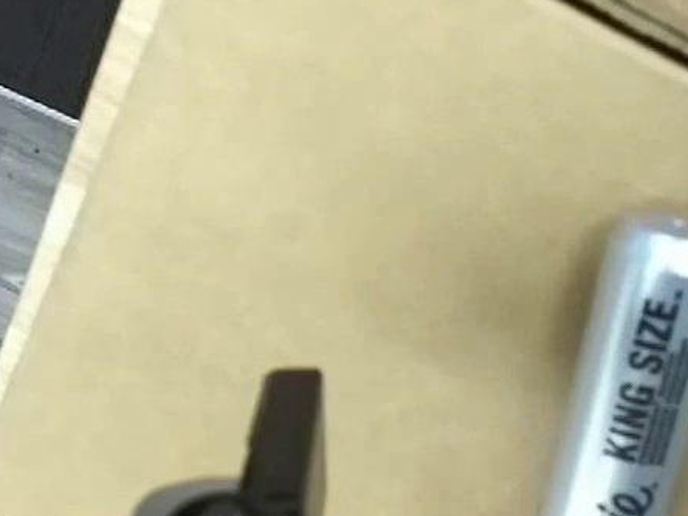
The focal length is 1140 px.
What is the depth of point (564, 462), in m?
0.19
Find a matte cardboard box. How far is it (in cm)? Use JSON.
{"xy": [451, 76], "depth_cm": 18.2}
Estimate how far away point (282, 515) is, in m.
0.12
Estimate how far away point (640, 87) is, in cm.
18.2
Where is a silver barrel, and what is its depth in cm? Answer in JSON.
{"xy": [665, 265], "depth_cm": 17.6}
